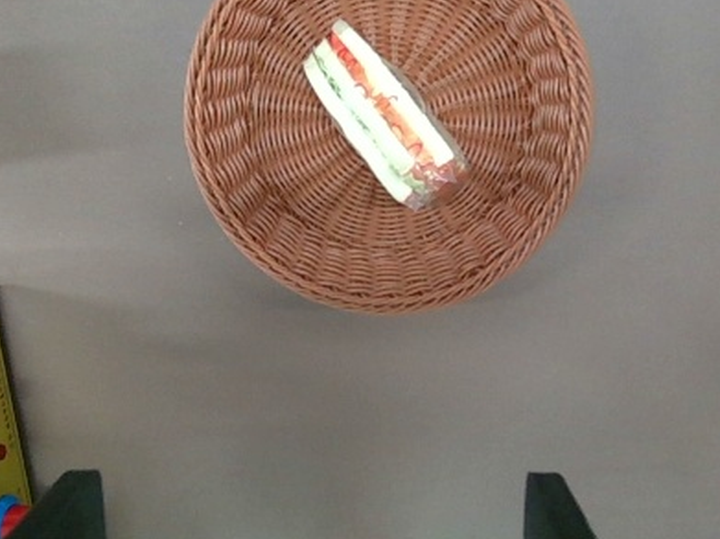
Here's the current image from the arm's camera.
(1) Give the 3D distance separating the round reddish-brown woven basket @ (262,197) and the small triangle sandwich @ (382,116). Report lengths in meters. Roughly is fine. Answer in a sentence.
Solution: The direct distance between the round reddish-brown woven basket @ (262,197) and the small triangle sandwich @ (382,116) works out to 0.14m.
(2) Looking from the camera, how much further away is pixel (319,512) than the round reddish-brown woven basket @ (262,197) (meters)? Roughly is fine. Answer in a sentence.
Solution: Seen from the camera, pixel (319,512) lies further off than the round reddish-brown woven basket @ (262,197) by about 0.12m.
(3) Please tell me the depth of the small triangle sandwich @ (382,116) as seen from the camera. Report lengths in meters. Roughly is fine. Answer in a sentence.
Solution: The depth of the small triangle sandwich @ (382,116) is 0.47m.
(4) How far back from the lens is pixel (428,282) (meters)? Roughly is fine. Answer in a sentence.
Solution: Pixel (428,282) lies at roughly 0.56m from the camera.
(5) What distance separates pixel (547,131) from the camera (meters)? Roughly is fine. Answer in a sentence.
Solution: Seen from the camera, pixel (547,131) lies at a depth of 0.53m.
